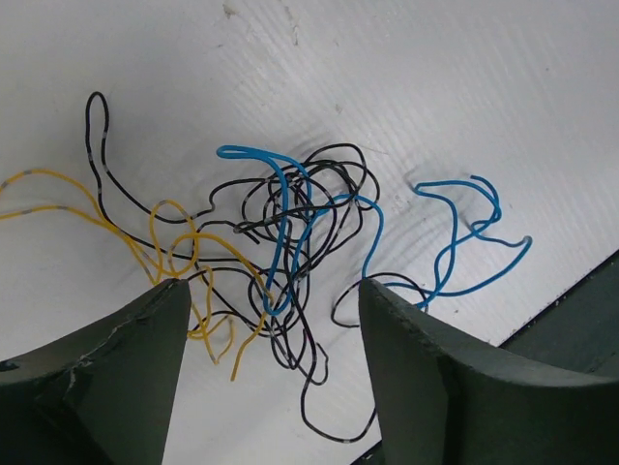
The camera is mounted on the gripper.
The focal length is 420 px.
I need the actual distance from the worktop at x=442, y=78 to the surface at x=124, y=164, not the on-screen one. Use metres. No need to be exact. Approximately 0.15 m.
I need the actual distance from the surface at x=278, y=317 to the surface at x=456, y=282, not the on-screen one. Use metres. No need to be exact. Approximately 0.10 m.
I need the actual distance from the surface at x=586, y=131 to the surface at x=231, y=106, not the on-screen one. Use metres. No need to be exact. Approximately 0.18 m.
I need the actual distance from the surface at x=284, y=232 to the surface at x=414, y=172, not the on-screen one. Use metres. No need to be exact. Approximately 0.07 m.
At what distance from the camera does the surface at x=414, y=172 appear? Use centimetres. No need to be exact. Its depth is about 21 cm.
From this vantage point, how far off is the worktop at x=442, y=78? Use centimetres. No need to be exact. Maybe 20 cm.
